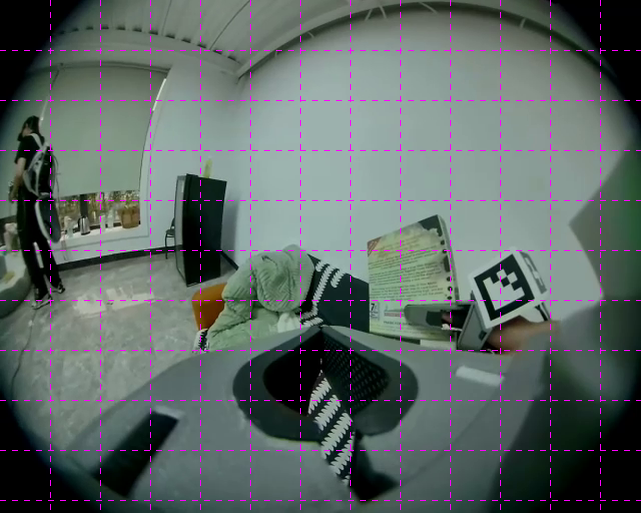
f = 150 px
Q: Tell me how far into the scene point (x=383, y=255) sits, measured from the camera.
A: 30.5 centimetres.
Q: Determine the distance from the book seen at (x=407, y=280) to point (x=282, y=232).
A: approx 100.3 centimetres
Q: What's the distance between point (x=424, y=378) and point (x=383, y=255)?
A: About 28.0 centimetres.
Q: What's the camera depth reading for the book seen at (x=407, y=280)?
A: About 25.2 centimetres from the camera.
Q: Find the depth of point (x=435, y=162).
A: Looks like 54.2 centimetres.
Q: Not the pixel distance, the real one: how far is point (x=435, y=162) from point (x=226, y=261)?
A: I'd say 230.1 centimetres.
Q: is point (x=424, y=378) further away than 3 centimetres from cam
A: yes
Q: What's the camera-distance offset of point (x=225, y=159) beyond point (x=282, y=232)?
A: By about 61.2 centimetres.
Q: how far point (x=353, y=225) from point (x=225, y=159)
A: Somewhere around 213.4 centimetres.
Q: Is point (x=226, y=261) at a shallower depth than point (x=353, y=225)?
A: no
